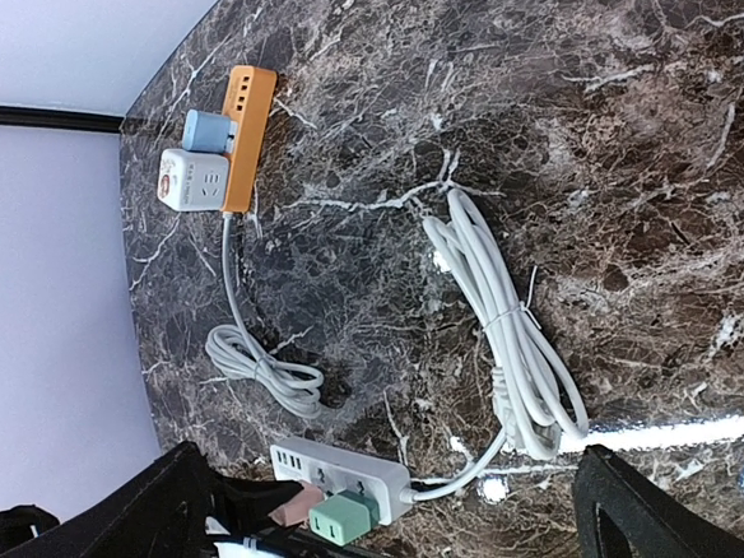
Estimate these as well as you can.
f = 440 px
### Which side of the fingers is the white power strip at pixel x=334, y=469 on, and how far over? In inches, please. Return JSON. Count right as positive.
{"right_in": -2.1}

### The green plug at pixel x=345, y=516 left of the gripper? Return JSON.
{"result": true}

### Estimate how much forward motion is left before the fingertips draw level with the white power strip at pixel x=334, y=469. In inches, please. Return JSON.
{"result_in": 6.9}

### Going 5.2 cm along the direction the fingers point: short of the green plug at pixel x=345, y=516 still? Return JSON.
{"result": true}

